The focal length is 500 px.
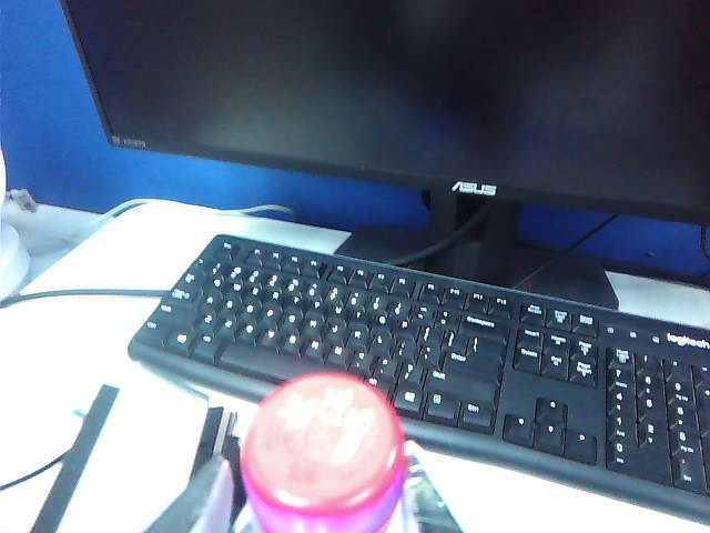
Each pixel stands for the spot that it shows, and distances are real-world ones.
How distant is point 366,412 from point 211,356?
0.322 meters

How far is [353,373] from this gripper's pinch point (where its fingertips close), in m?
0.283

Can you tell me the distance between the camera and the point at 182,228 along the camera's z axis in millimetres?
575

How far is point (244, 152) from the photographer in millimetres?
400

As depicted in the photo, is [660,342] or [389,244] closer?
[660,342]

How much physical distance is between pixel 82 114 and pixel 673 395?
2.221ft

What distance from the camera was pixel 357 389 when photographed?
99 millimetres

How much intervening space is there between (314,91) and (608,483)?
319 mm

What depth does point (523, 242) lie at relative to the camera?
523 mm

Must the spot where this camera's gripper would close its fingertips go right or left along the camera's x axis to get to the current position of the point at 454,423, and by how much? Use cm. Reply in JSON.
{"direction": "right", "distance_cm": 7.2}

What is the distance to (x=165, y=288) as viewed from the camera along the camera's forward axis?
486 mm

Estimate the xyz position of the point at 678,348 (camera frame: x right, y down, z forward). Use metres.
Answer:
(0.238, 0.062, 0.380)

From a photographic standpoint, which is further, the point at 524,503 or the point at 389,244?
the point at 389,244

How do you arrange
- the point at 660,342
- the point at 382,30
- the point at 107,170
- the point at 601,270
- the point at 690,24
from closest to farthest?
the point at 690,24 → the point at 382,30 → the point at 660,342 → the point at 601,270 → the point at 107,170

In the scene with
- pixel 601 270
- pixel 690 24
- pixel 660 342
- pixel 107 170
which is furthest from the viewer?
pixel 107 170

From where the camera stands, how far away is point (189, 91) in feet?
1.250

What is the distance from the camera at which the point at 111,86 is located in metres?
0.400

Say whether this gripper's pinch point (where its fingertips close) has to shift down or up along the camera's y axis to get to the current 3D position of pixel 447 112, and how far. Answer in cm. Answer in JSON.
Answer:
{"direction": "up", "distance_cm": 13.7}

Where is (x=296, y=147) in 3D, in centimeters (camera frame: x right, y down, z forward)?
(-4.9, -8.9, 38.2)

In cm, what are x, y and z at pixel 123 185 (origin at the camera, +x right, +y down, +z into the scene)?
(-31.3, -10.4, 66.8)

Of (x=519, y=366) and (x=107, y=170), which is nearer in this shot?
(x=519, y=366)

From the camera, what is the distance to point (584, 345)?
0.382 meters

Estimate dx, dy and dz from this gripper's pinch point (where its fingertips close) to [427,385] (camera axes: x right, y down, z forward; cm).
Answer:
(5.7, 5.0, 26.8)

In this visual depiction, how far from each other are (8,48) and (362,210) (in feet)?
1.530

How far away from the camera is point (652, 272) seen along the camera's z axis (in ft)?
1.671

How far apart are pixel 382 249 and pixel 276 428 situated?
430mm

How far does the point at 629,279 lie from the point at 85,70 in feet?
1.704
